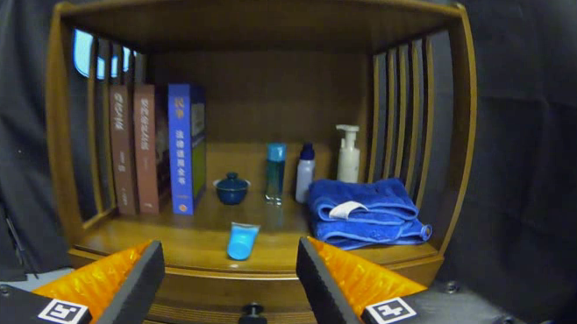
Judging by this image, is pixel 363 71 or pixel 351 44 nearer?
pixel 351 44

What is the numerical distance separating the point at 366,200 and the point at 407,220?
7.8 centimetres

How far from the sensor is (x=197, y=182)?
552 mm

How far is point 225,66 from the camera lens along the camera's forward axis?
60.7cm

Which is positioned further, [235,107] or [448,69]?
[448,69]

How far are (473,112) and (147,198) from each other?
0.548 m

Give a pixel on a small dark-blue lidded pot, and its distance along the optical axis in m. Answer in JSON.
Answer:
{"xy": [231, 187], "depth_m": 0.551}

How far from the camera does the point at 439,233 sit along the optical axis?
0.366 meters

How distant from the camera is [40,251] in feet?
2.988

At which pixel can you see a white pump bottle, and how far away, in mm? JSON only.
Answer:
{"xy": [348, 154], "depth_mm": 579}

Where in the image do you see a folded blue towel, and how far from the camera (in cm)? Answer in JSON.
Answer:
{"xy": [366, 211], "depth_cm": 41.5}

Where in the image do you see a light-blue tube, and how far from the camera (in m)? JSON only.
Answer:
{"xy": [242, 241], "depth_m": 0.376}

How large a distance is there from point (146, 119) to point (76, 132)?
66.3 cm

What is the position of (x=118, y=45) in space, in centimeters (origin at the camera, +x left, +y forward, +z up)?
(31.6, 43.2, 25.0)

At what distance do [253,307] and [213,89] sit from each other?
20.34 inches

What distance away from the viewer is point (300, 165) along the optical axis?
0.584 m

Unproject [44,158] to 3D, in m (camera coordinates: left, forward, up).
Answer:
(0.971, 0.855, -0.021)

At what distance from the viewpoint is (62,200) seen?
29.5 cm

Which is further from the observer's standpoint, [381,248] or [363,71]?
[363,71]

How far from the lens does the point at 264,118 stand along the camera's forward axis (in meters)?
0.640

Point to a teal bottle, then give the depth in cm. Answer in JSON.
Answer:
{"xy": [275, 172], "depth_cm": 57.0}

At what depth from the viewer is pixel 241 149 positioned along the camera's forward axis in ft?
2.132
